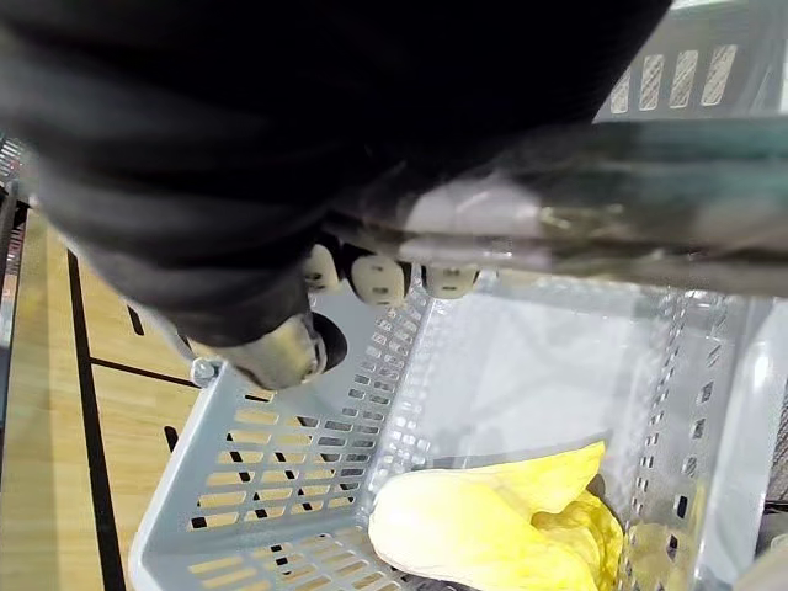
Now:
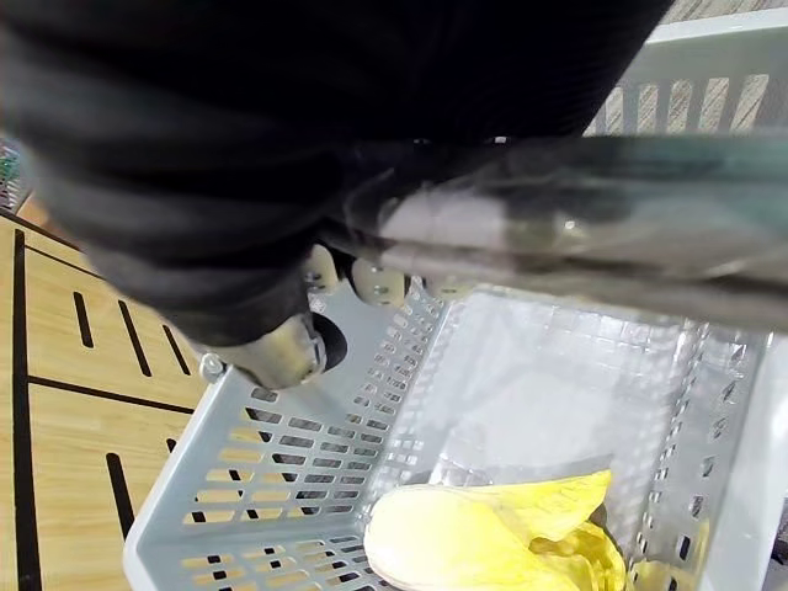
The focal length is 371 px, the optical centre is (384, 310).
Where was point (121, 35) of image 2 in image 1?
on the gripper
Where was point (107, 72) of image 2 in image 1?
on the gripper
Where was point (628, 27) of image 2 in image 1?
on the gripper
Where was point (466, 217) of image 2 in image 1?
moved
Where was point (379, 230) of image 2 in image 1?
moved
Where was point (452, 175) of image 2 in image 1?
on the gripper
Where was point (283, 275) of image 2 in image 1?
on the gripper
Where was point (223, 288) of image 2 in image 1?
on the gripper
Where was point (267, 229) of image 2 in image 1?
on the gripper
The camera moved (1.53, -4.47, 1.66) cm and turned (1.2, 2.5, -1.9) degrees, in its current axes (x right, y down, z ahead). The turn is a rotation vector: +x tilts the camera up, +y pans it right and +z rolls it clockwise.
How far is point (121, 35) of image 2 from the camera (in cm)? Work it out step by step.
Same point in image 1: it moves with the camera, so can't triangulate
Depth by eye ~ 3.8 cm
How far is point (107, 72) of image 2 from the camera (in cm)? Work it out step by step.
Same point in image 1: it moves with the camera, so can't triangulate
Depth by eye ~ 4.0 cm
